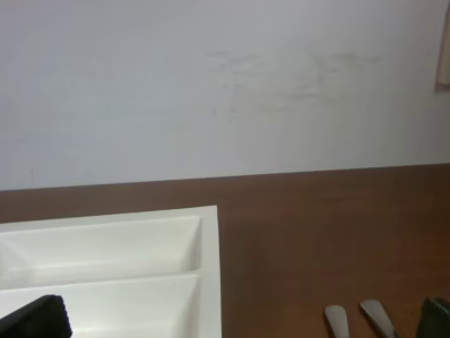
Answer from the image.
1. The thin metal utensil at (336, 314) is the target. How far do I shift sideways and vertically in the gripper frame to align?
90 mm to the right / 186 mm down.
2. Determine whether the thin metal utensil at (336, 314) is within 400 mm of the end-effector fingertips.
Yes.
